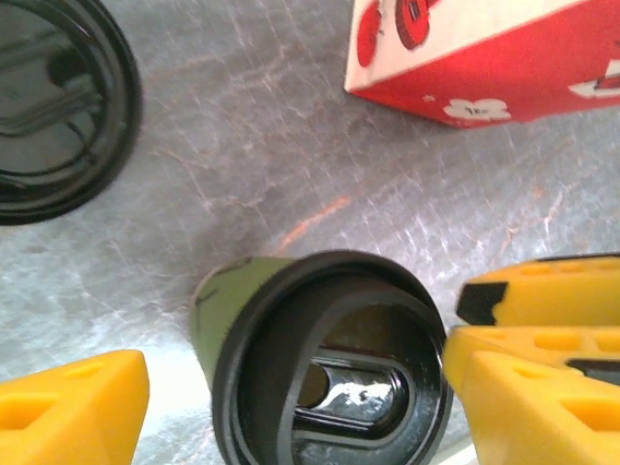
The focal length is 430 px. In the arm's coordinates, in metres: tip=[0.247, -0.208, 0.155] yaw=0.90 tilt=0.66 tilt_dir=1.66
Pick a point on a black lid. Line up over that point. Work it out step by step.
Black lid: pixel (48, 98)
Going straight down, the gripper lands at: (243, 329)
Error right in the picture ≈ -0.051 m
Error up in the picture ≈ 0.076 m
Picture right, in the arm's axes = (cos(yaw), sin(yaw)) = (cos(0.90), sin(0.90)) = (0.622, 0.783)
Picture up, in the arm's axes = (-sin(yaw), cos(yaw)) = (-0.783, 0.622)
Move = error right · picture right + error up · picture up = -0.051 · (0.622, 0.783) + 0.076 · (-0.783, 0.622) = (-0.091, 0.007) m
Target = tip + move = (0.247, -0.208) + (-0.091, 0.007) = (0.156, -0.201) m
Length of the move = √((-0.091)² + 0.007²) = 0.091 m
Lined up before the move (within 0.02 m)? 0.091 ≥ 0.02, so no
